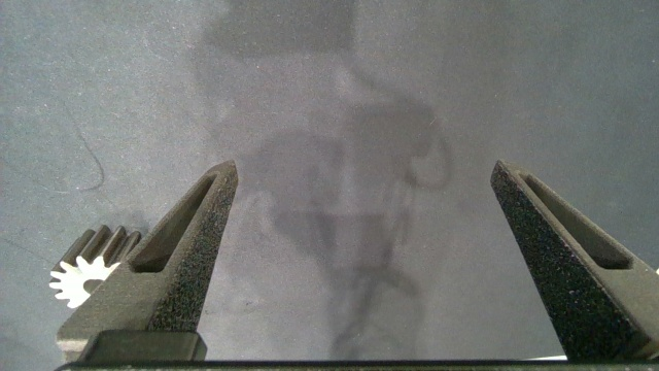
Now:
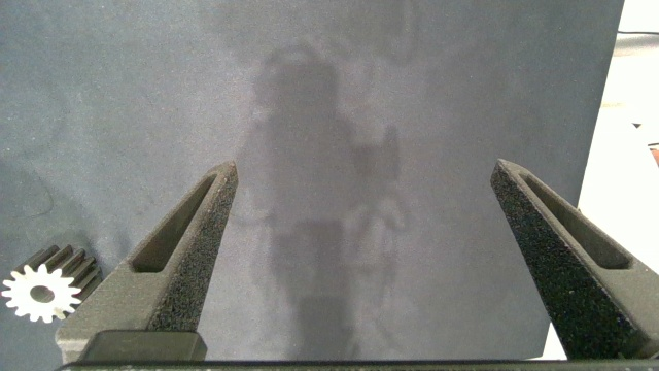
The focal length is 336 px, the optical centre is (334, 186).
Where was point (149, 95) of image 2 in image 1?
[242, 46]
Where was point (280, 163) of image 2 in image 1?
[392, 150]
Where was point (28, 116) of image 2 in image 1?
[72, 62]
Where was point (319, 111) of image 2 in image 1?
[456, 90]
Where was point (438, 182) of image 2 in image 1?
[562, 185]
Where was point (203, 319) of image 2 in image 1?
[267, 309]
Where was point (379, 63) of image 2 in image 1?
[549, 32]
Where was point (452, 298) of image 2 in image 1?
[531, 301]
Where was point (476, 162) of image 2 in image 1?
[613, 166]
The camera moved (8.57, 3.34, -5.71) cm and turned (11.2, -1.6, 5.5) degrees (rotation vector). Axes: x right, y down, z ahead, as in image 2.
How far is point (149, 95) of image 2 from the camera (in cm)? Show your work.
In image 1: (242, 46)
Lens distortion: small
With the camera's turn undone = (242, 46) rotated by (-11.2, 1.6, -5.5) degrees = (248, 127)
Parallax in x = 248 − 149 = 99 px
Pixels from centre = 248 − 334 = -86 px
Depth = (focal length × move right − pixels from centre × move ahead) ÷ parallax = (336 × 8.57 − (-86) × (-5.71)) ÷ 99 = (2879.52 − 491.06) ÷ 99 = 2388.46 ÷ 99 = 24.1 cm
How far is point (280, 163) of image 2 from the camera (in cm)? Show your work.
In image 1: (392, 150)
Lens distortion: small
With the camera's turn undone = (392, 150) rotated by (-11.2, 1.6, -5.5) degrees = (401, 210)
Parallax in x = 401 − 280 = 121 px
Pixels from centre = 401 − 334 = 67 px
Depth = (focal length × move right − pixels from centre × move ahead) ÷ parallax = (336 × 8.57 − 67 × (-5.71)) ÷ 121 = (2879.52 − (-382.57)) ÷ 121 = 3262.09 ÷ 121 = 27.0 cm
